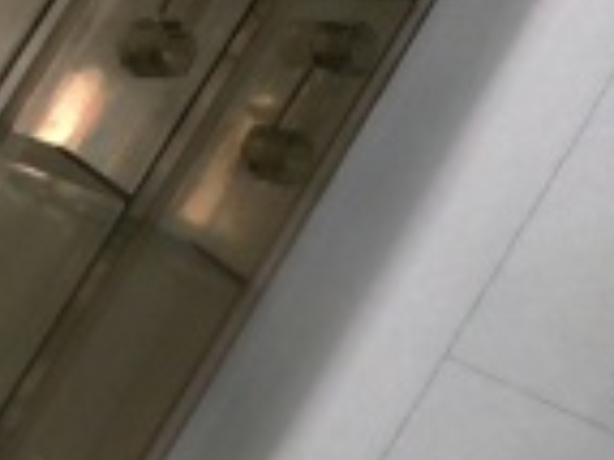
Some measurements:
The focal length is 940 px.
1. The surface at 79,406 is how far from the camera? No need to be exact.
Approximately 17 cm.
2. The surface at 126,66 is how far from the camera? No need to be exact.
Approximately 16 cm.
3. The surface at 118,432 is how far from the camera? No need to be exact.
Approximately 18 cm.
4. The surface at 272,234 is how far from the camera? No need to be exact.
Approximately 19 cm.
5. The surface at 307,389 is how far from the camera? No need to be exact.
Approximately 17 cm.
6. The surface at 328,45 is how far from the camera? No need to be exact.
Approximately 18 cm.
